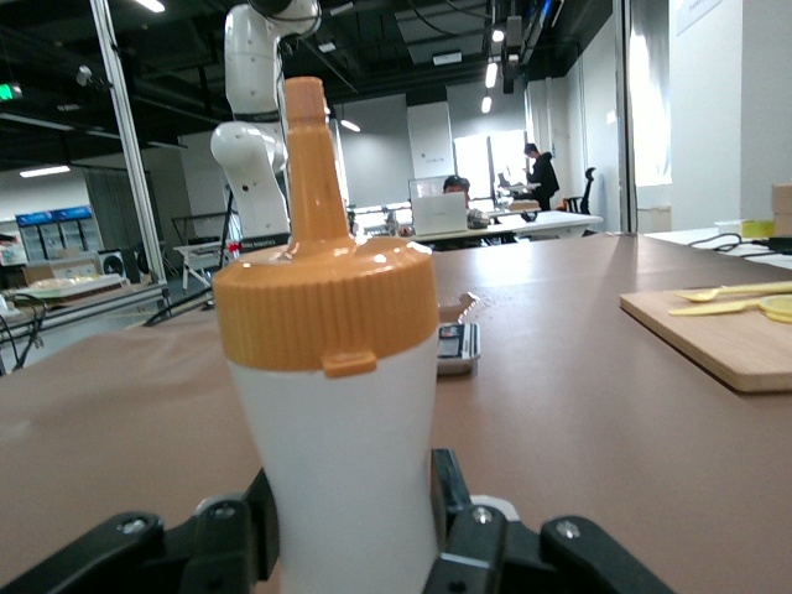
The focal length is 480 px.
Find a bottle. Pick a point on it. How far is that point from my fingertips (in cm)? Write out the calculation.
Where the fingertips would meet: pixel (367, 473), depth: about 16.4 cm
Bottle: pixel (328, 316), depth: about 9.8 cm
Ahead = object depth - fingertip depth = 9.8 - 16.4 = -6.6 cm
Right of the fingertips: about -0.4 cm
Down from the fingertips: about -5.6 cm
Straight-line distance = sqrt(ahead^2 + right^2 + down^2) = sqrt((-6.6)^2 + (-0.4)^2 + (-5.6)^2) = 8.7 cm
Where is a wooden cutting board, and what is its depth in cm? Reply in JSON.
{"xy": [744, 347], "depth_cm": 42.7}
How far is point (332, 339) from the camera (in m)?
0.099
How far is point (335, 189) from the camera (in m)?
0.111
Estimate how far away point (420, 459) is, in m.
0.124
